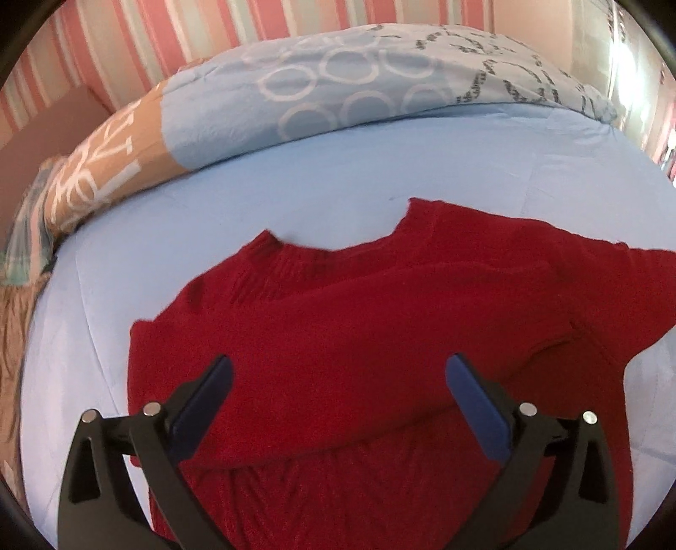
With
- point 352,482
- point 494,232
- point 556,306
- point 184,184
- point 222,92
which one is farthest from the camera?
point 184,184

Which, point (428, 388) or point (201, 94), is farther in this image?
point (201, 94)

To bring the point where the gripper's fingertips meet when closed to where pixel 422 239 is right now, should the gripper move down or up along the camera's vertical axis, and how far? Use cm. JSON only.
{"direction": "up", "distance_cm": 6.7}

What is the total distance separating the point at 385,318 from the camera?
7.02 inches

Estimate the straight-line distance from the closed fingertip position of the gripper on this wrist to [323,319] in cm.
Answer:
5.6

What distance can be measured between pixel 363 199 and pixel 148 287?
27.2 cm

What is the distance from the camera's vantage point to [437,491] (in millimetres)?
108

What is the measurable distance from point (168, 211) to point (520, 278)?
0.460 m

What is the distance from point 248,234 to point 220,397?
206 millimetres

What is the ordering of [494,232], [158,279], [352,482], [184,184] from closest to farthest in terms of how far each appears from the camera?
[352,482], [494,232], [158,279], [184,184]

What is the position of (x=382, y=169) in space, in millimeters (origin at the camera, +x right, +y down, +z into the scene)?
(53, -130, 291)

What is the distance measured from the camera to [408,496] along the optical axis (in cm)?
11.0

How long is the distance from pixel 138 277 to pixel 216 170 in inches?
8.57

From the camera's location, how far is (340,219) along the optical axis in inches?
9.97

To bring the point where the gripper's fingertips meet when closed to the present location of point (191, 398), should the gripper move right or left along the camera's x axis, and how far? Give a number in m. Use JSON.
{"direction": "left", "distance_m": 0.050}

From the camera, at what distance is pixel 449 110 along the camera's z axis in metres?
0.349

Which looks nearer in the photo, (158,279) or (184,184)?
(158,279)

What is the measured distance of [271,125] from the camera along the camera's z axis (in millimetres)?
344

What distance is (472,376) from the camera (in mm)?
84

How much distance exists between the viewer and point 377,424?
14.1cm

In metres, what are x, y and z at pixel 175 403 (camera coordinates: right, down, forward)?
(-0.055, 0.043, 0.068)

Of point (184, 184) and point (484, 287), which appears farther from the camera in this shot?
point (184, 184)

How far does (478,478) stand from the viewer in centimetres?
10.6

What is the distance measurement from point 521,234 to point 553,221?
0.073 meters

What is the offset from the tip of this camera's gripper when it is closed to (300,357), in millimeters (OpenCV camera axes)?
(-26, 20, 42)

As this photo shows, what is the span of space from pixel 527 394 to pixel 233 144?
18.82 inches

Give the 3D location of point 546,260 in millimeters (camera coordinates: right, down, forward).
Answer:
(181, -15, 174)
